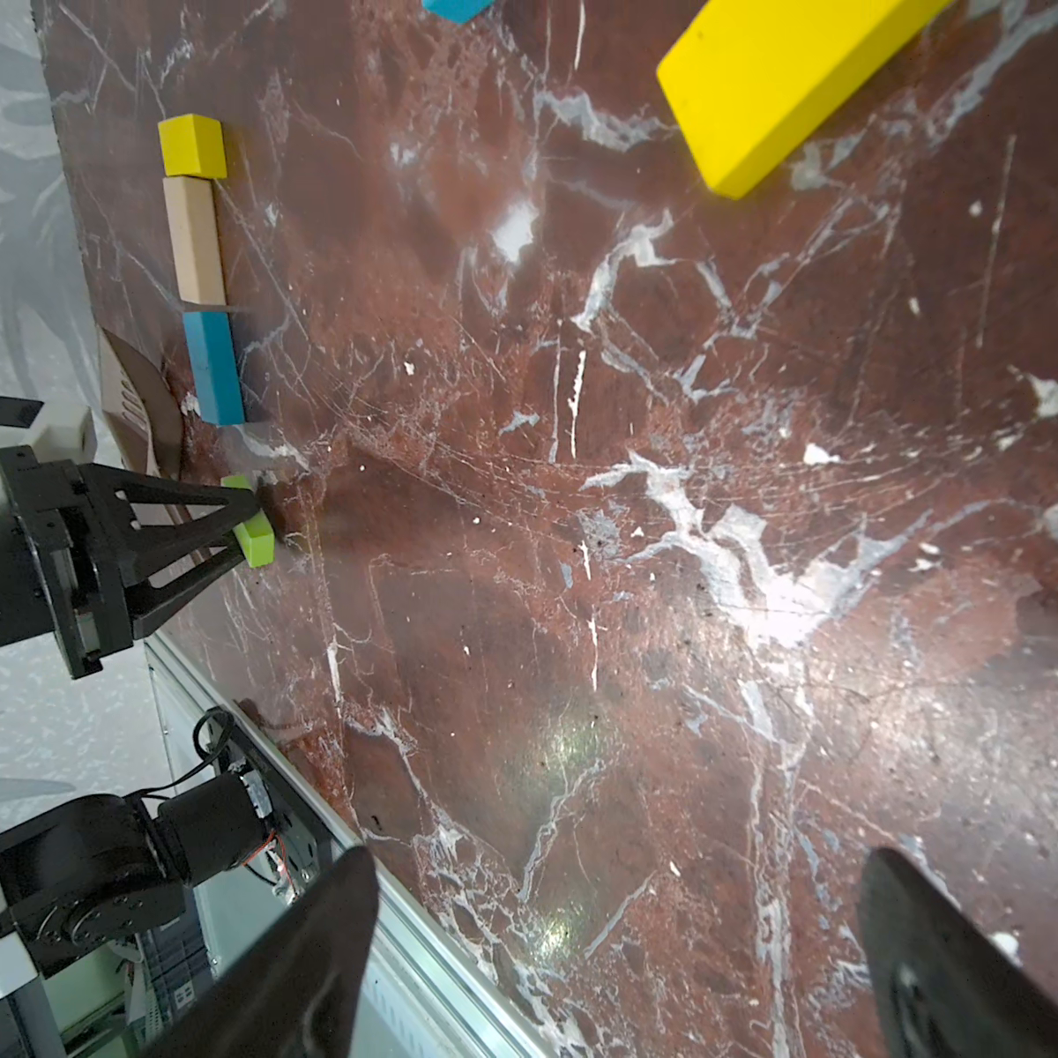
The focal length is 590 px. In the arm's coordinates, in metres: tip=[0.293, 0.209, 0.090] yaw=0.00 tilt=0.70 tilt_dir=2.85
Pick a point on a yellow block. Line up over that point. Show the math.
Yellow block: at (190, 145)
Spot straight below the gripper: (820, 665)
Error right in the picture ≈ -0.332 m
Error up in the picture ≈ 0.167 m
Picture right, in the arm's axes = (cos(yaw), sin(yaw)) = (cos(0.00), sin(0.00)) = (1.000, 0.000)
Picture up, in the arm's axes = (-sin(yaw), cos(yaw)) = (0.000, 1.000)
Move = error right × picture right + error up × picture up = -0.332 × (1.000, 0.000) + 0.167 × (0.000, 1.000) = (-0.332, 0.167) m
Target = tip + move = (0.293, 0.209) + (-0.332, 0.167) = (-0.039, 0.376) m
Length of the move = √((-0.332)² + 0.167²) = 0.372 m
Lined up before moving (within 0.02 m)? 0.372 ≥ 0.02, so no
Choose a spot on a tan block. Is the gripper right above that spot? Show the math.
Tan block: at (195, 242)
Spot straight below the gripper: (820, 665)
Error right in the picture ≈ -0.351 m
Error up in the picture ≈ 0.127 m
Picture right, in the arm's axes = (cos(yaw), sin(yaw)) = (cos(0.00), sin(0.00)) = (1.000, 0.000)
Picture up, in the arm's axes = (-sin(yaw), cos(yaw)) = (0.000, 1.000)
Move = error right × picture right + error up × picture up = -0.351 × (1.000, 0.000) + 0.127 × (0.000, 1.000) = (-0.351, 0.127) m
Target = tip + move = (0.293, 0.209) + (-0.351, 0.127) = (-0.058, 0.336) m
Length of the move = √((-0.351)² + 0.127²) = 0.373 m
Lined up (within 0.02 m)? 0.373 ≥ 0.02, so no
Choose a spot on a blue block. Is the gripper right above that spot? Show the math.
Blue block: at (212, 368)
Spot straight below the gripper: (820, 665)
Error right in the picture ≈ -0.354 m
Error up in the picture ≈ 0.065 m
Picture right, in the arm's axes = (cos(yaw), sin(yaw)) = (cos(0.00), sin(0.00)) = (1.000, 0.000)
Picture up, in the arm's axes = (-sin(yaw), cos(yaw)) = (0.000, 1.000)
Move = error right × picture right + error up × picture up = -0.354 × (1.000, 0.000) + 0.065 × (0.000, 1.000) = (-0.354, 0.065) m
Target = tip + move = (0.293, 0.209) + (-0.354, 0.065) = (-0.061, 0.274) m
Length of the move = √((-0.354)² + 0.065²) = 0.360 m
Lined up (within 0.02 m)? 0.360 ≥ 0.02, so no
